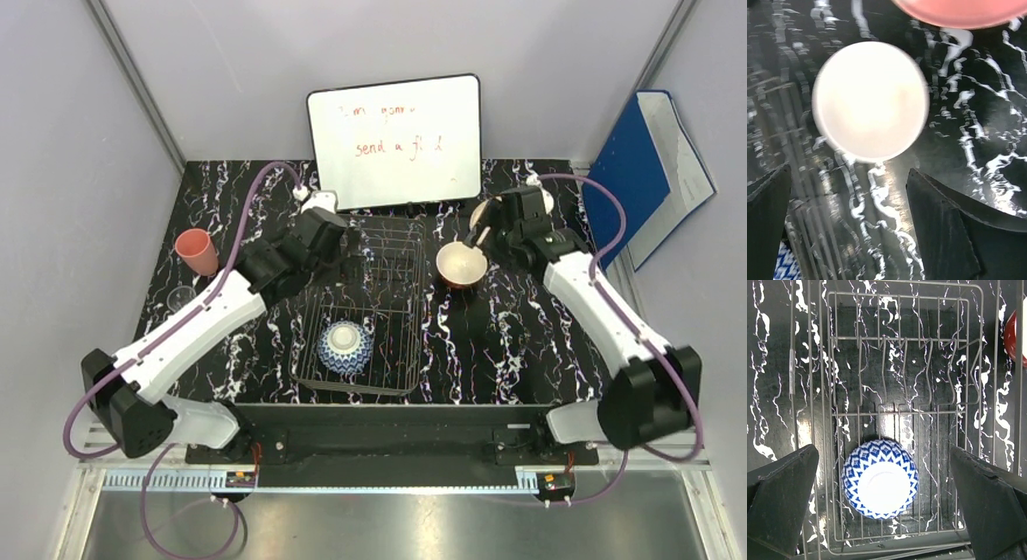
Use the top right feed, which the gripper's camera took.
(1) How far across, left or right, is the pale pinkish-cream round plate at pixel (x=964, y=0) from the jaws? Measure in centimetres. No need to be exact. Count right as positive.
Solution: 11
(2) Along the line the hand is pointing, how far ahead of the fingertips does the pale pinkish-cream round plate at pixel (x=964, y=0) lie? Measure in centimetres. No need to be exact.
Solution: 18
